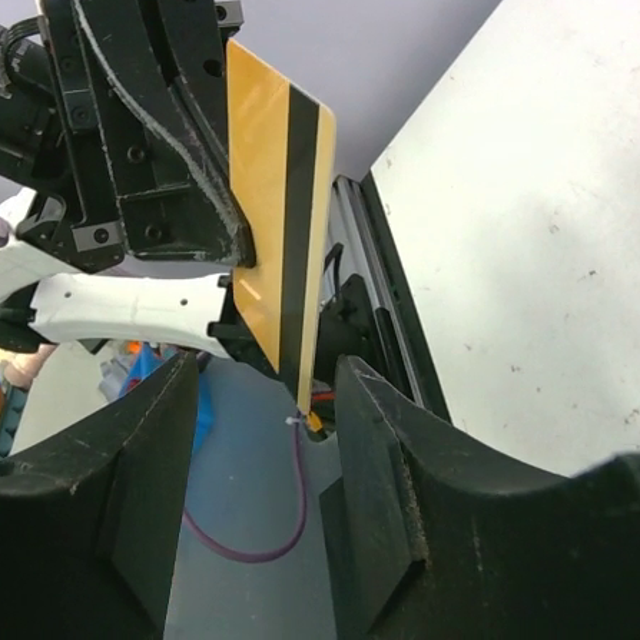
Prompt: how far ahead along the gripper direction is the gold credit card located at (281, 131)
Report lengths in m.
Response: About 0.026m, forward only.

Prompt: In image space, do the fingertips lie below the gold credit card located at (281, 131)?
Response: Yep.

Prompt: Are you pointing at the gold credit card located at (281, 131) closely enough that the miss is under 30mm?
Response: Nope

